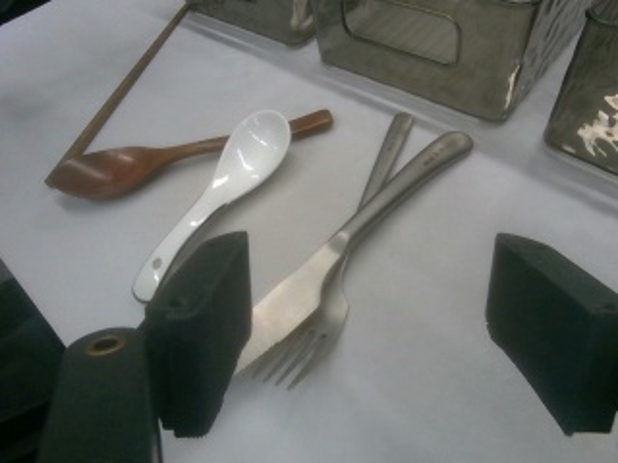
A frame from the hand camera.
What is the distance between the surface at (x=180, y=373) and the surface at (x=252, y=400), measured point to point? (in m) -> About 0.129 metres
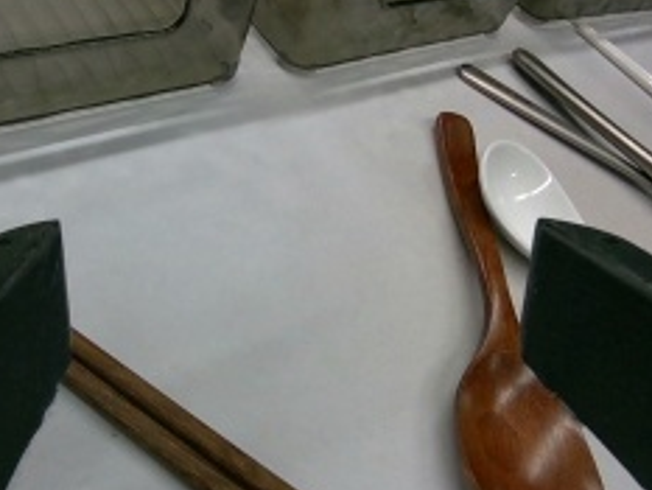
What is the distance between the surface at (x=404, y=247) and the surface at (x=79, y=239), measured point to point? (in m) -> About 0.113 metres
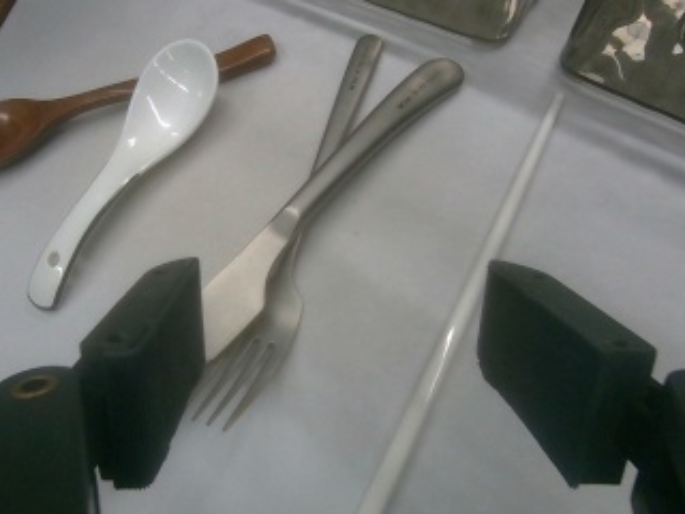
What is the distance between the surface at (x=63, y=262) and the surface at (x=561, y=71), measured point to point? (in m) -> About 0.226 metres
